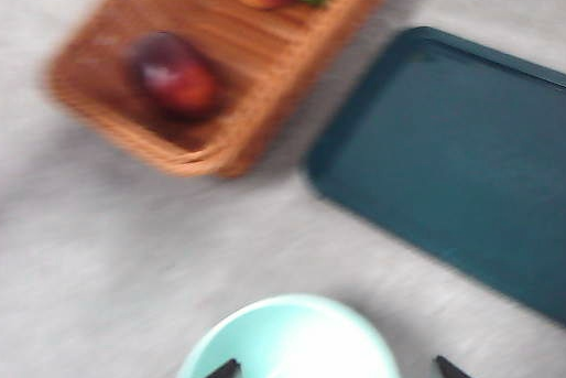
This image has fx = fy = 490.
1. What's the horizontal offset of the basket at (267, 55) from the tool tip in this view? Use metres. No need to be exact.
Left by 0.05 m
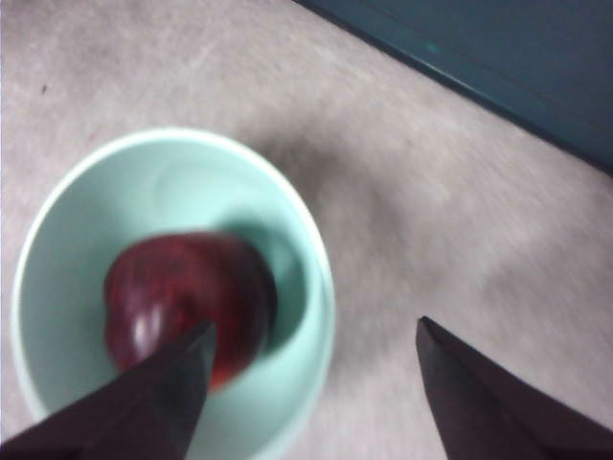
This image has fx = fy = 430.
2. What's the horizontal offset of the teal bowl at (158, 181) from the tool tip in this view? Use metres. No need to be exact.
Left by 0.07 m
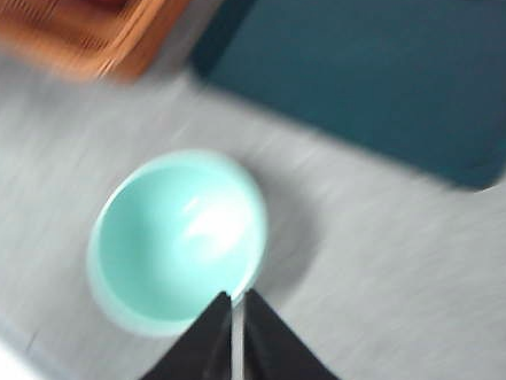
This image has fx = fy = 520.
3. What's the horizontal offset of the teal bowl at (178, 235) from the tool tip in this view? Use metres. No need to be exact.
Left by 0.04 m
